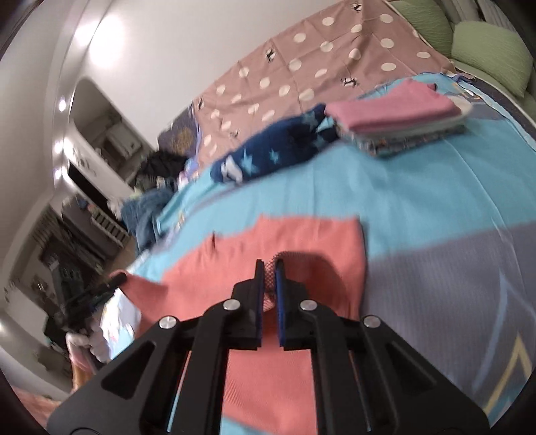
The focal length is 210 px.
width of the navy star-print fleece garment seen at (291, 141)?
8.6 centimetres
